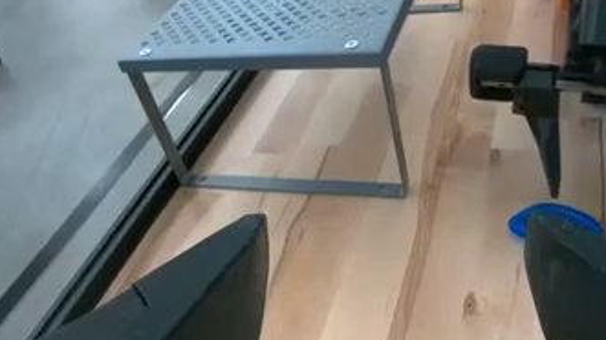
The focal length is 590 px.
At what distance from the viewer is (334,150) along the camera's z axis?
1.748 feet

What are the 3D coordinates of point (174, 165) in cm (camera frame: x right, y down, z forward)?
(-11.3, -0.5, 54.0)

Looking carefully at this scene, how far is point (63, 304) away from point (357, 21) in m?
0.298

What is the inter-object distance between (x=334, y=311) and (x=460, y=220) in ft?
0.380

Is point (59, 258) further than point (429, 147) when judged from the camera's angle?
Yes

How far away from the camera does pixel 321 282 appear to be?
427mm

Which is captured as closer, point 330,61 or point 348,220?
point 330,61

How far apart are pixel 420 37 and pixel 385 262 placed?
31.4 centimetres

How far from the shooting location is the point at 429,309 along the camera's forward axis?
38.7 cm

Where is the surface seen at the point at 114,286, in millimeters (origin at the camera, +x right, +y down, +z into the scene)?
(-145, 89, 477)

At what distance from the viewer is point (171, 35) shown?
0.480 m

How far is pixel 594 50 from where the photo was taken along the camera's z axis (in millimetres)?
371

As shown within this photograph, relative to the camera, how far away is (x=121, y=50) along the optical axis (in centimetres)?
283.4

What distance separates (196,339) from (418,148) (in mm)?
452

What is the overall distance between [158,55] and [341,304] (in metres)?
0.230

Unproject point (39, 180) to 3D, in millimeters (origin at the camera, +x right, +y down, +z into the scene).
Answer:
(-938, 32, 2198)

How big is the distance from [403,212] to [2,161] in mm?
2262

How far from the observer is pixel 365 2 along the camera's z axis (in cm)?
44.0

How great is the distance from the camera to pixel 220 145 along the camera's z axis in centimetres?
58.4

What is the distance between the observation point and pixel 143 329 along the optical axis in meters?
0.066

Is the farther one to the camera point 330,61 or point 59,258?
point 59,258

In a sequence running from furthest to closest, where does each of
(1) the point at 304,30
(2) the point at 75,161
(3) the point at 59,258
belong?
(2) the point at 75,161 → (3) the point at 59,258 → (1) the point at 304,30

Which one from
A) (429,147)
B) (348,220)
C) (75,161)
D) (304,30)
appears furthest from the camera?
(75,161)
